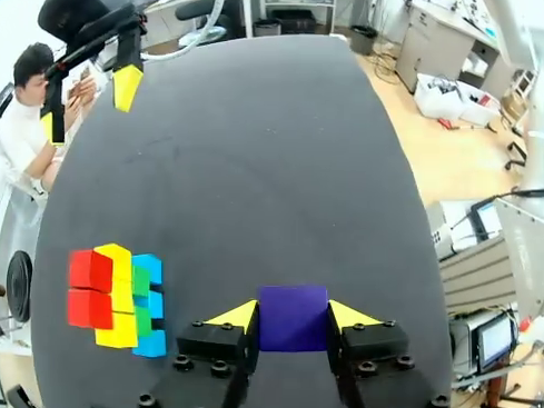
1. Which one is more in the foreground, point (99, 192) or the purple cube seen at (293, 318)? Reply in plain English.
The nearer to the camera, of point (99, 192) and the purple cube seen at (293, 318), is the purple cube seen at (293, 318).
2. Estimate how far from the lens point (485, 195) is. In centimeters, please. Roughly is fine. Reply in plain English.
Measured from the camera, point (485, 195) is 107 centimeters away.
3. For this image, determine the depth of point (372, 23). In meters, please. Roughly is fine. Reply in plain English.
From the viewpoint of this photo, point (372, 23) is 1.75 meters away.
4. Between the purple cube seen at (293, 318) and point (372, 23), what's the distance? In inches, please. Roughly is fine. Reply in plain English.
The straight-line distance between the purple cube seen at (293, 318) and point (372, 23) is 109 inches.
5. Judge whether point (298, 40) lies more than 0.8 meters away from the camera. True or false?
False
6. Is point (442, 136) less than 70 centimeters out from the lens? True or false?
False
